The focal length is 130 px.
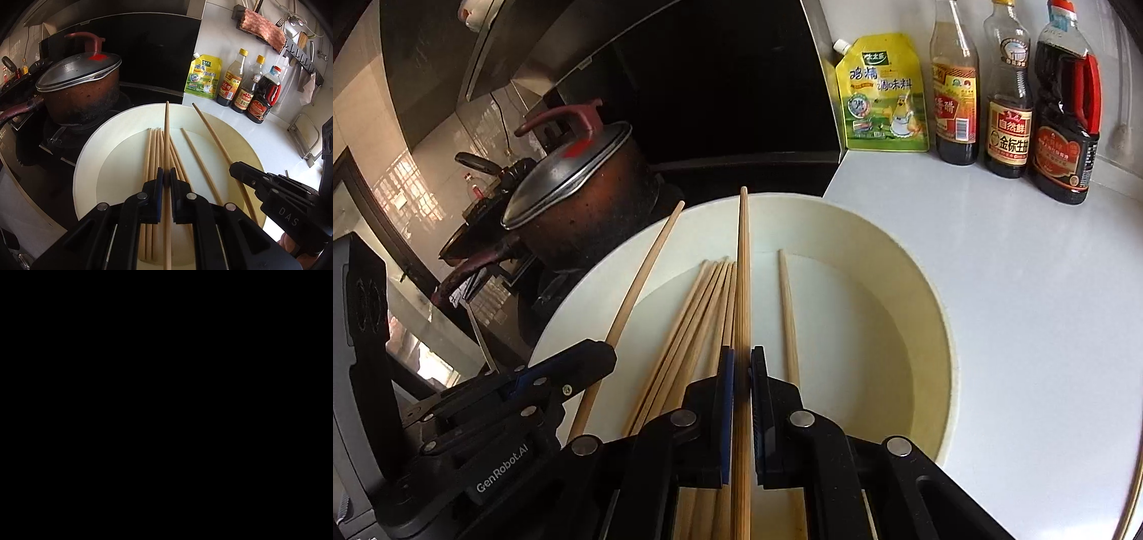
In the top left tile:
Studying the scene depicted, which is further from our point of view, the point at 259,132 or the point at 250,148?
the point at 259,132

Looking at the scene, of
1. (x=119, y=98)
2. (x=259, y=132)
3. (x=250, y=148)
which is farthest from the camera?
(x=259, y=132)

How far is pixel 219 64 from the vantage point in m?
0.407

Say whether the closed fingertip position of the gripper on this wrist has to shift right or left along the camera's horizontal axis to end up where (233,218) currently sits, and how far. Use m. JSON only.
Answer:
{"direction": "right", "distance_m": 0.036}

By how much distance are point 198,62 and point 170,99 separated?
0.631 ft

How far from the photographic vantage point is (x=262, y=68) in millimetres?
352

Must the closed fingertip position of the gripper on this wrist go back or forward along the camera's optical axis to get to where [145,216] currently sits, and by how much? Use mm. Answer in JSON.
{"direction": "back", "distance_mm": 67}

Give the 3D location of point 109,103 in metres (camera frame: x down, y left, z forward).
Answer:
(-0.072, 0.111, 0.228)

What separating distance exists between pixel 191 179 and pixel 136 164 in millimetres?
96

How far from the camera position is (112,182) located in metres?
0.180

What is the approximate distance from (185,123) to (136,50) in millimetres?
328

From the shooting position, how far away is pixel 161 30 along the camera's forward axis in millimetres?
300

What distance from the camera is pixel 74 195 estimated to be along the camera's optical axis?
103mm

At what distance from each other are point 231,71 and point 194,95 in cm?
18.1

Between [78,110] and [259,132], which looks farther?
[259,132]

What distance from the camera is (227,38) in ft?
1.071

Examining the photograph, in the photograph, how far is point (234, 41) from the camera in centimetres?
32.5

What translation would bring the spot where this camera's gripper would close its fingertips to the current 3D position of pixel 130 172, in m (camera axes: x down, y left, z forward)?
(0.020, 0.057, 0.067)

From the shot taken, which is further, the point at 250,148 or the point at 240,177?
the point at 250,148

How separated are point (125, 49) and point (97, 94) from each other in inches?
12.03

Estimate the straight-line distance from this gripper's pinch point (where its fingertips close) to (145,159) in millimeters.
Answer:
92

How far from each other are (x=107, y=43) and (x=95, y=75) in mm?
344

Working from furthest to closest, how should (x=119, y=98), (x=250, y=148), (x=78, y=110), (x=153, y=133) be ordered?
1. (x=119, y=98)
2. (x=153, y=133)
3. (x=250, y=148)
4. (x=78, y=110)

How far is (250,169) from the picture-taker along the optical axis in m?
0.113

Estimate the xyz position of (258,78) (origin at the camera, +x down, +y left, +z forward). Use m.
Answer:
(-0.221, -0.339, 0.338)

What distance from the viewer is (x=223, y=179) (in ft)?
0.704

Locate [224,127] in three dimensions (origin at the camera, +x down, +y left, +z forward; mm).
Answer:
(-24, -119, 243)
